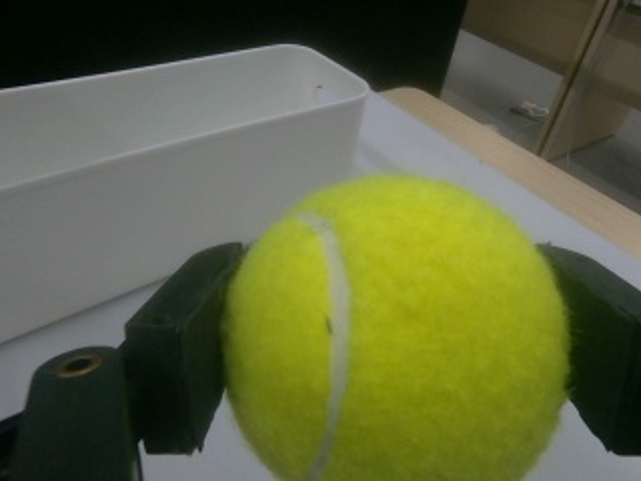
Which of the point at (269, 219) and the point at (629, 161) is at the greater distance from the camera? the point at (629, 161)
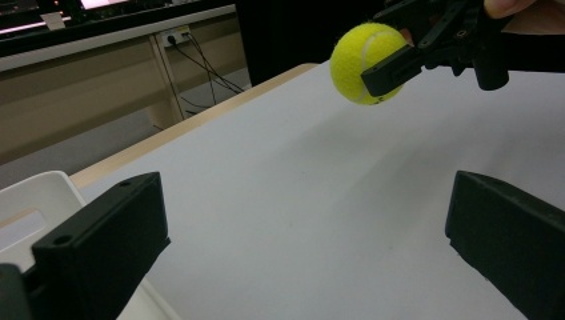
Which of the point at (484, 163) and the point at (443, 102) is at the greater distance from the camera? the point at (443, 102)
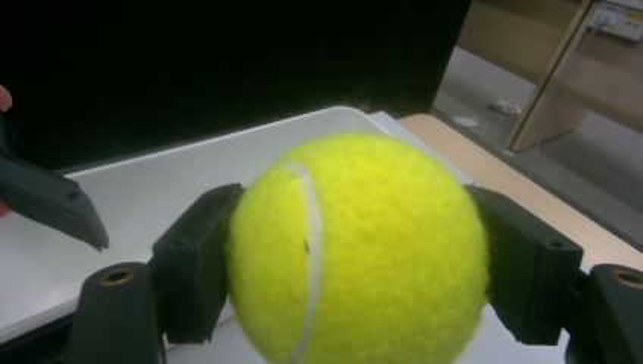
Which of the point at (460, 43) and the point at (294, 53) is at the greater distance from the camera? the point at (460, 43)
